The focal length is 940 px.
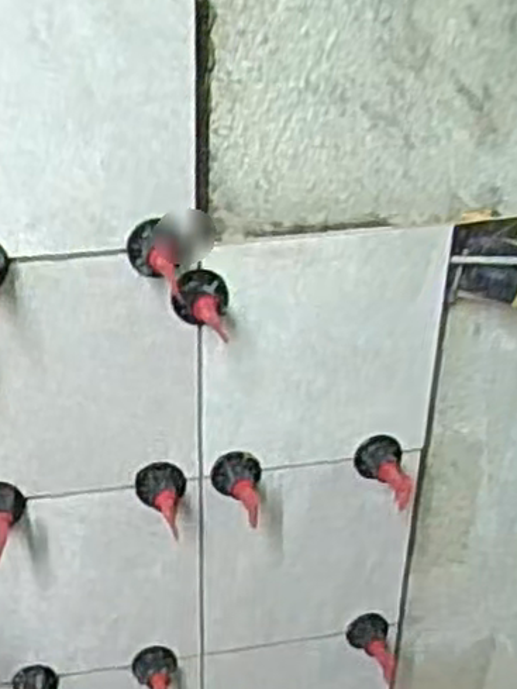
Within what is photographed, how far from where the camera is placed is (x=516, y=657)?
0.773m

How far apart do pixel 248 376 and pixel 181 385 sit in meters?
0.042

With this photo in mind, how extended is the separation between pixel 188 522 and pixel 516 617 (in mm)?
312

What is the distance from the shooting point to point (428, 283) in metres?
0.586

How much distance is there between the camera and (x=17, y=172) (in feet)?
1.615

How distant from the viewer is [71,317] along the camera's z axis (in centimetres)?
53.1

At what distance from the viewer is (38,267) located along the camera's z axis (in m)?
0.515

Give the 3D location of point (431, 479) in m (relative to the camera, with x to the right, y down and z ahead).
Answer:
(0.122, 0.098, 0.675)

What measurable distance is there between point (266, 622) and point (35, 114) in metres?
0.374

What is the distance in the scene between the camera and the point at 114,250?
52.2 centimetres

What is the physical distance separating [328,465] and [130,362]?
0.520ft

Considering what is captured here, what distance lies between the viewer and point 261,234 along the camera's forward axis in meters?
0.564

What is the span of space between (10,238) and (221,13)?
0.519 ft

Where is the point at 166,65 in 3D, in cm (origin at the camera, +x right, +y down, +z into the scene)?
(-4.7, -13.6, 49.3)

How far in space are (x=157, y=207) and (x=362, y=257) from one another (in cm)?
12.5

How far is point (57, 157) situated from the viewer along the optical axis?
0.494 meters

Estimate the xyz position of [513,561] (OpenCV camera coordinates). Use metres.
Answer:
(0.195, 0.168, 0.727)

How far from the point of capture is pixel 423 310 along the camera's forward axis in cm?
59.4
